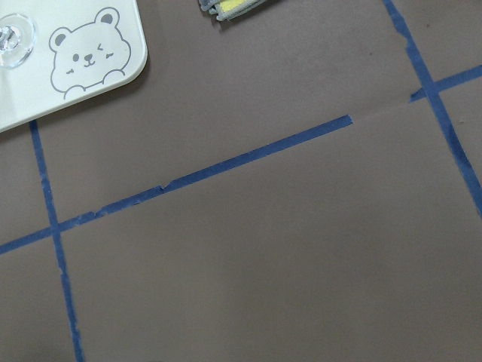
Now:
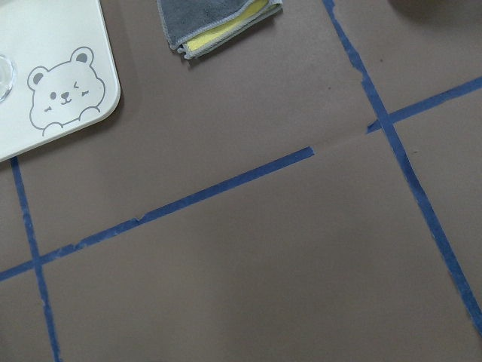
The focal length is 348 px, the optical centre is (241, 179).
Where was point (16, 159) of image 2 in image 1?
[35, 122]
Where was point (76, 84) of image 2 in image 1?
[100, 46]
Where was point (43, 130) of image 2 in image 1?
[64, 93]
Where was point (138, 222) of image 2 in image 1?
[163, 190]
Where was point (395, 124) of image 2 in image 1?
[440, 93]
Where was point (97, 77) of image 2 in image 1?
[122, 39]
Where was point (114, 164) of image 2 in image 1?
[139, 129]
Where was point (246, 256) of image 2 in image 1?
[276, 227]
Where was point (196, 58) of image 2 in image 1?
[229, 20]
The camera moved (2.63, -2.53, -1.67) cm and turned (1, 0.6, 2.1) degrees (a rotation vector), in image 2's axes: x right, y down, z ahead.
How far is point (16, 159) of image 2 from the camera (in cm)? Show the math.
In image 1: (35, 122)
Lens distortion: small
Without the rotation = (35, 122) rotated by (-1, -0.6, -2.1) degrees = (29, 136)
Parallax in y = 136 − 159 = -23 px
Pixels from centre = 136 − 179 = -43 px
Depth = (focal length × move down − pixels from centre × move ahead) / parallax = (348 × (-2.53) − (-43) × (-1.67)) / (-23) = (-880.44 − 71.81) / (-23) = -952.25 / (-23) = 41.4 cm
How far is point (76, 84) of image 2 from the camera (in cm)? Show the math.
In image 1: (100, 46)
Lens distortion: small
Without the rotation = (100, 46) rotated by (-1, -0.6, -2.1) degrees = (92, 58)
Parallax in y = 58 − 84 = -26 px
Pixels from centre = 58 − 179 = -121 px
Depth = (focal length × move down − pixels from centre × move ahead) / parallax = (348 × (-2.53) − (-121) × (-1.67)) / (-26) = (-880.44 − 202.07) / (-26) = -1082.51 / (-26) = 41.6 cm
